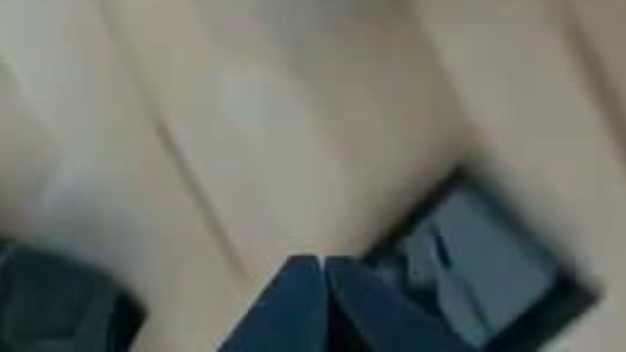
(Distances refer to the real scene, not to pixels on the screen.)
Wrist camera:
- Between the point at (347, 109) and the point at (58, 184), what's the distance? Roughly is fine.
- 11 cm
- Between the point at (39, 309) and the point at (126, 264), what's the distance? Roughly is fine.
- 4 cm
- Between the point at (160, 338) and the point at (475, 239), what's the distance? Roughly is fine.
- 12 cm
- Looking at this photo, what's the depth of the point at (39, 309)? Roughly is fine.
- 28 cm
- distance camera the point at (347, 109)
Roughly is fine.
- 26 cm
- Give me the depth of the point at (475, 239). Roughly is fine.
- 25 cm
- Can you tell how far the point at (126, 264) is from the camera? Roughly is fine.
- 28 cm
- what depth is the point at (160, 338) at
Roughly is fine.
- 29 cm
